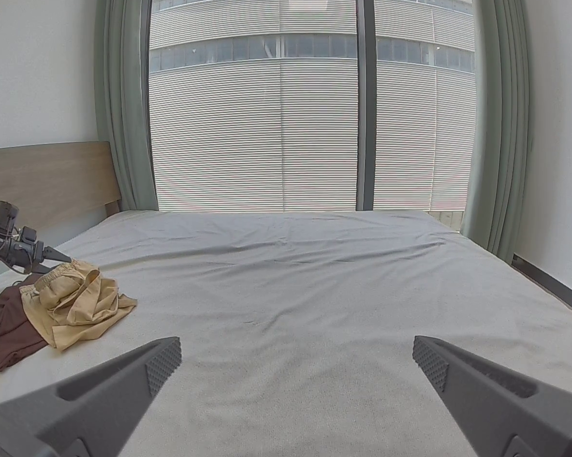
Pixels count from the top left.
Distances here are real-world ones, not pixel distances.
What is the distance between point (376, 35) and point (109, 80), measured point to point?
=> It's about 1.68 metres.
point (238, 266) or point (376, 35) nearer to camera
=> Point (238, 266) sits closer.
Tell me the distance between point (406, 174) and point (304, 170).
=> I get 0.65 metres.
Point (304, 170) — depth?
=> 1.57 metres, roughly.
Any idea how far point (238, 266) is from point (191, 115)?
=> Around 1.17 metres.
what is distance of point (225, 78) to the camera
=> The camera is 1.40 metres from point (225, 78).
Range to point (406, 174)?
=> Estimated at 1.44 metres.
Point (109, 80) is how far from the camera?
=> About 1.22 metres.
